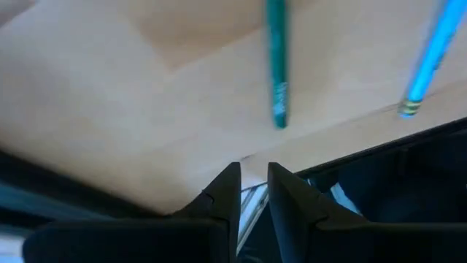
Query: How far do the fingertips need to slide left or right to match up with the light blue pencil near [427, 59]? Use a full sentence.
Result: The horizontal offset in the image from the tool tip to the light blue pencil near [427, 59] is 94 millimeters to the right.
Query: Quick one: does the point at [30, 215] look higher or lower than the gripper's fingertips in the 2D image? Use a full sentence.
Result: The point at [30, 215] is lower in the 2D image.
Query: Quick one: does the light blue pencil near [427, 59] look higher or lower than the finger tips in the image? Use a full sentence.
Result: The light blue pencil near [427, 59] is higher in the image.
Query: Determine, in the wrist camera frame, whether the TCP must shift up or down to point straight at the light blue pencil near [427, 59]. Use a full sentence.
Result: To line up on the light blue pencil near [427, 59], the camera view shows the gripper should go up.
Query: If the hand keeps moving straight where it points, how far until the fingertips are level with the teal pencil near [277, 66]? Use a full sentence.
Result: The forward distance from the fingertips along the tool axis to the teal pencil near [277, 66] is 17 millimeters.
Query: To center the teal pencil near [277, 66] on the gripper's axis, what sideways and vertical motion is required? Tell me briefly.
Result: Shift 10 millimeters to the right and 47 millimeters up.
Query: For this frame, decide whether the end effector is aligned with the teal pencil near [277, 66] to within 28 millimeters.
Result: No.
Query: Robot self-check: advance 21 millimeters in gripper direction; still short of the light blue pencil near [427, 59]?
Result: Yes.
